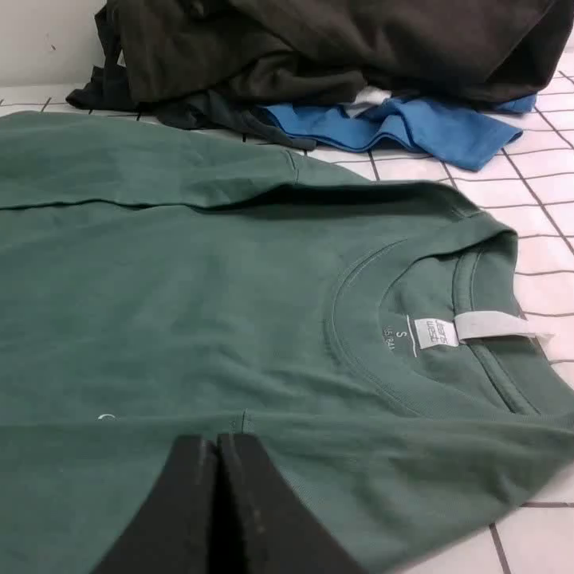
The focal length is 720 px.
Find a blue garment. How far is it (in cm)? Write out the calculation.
Position in the image: (438, 128)
Endpoints: (271, 106), (506, 143)
Size in the image = sqrt((506 - 271)^2 + (143 - 106)^2) = 238 px
Actual size ≈ 18.2 cm
Distance from the camera = focal length * actual size / size in the image = 720 * 18.2 / 238 = 55.1 cm
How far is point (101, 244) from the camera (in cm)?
47.1
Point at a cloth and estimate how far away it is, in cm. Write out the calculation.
Position in the image: (271, 50)
Endpoints: (125, 52), (560, 52)
Size in the image = 560 - 125 = 435 px
Actual size ≈ 34.3 cm
Distance from the camera = focal length * actual size / size in the image = 720 * 34.3 / 435 = 56.8 cm
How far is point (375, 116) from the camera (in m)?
0.575
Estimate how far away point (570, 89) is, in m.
0.640
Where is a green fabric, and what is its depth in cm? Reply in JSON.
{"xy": [52, 269], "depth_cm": 44.8}
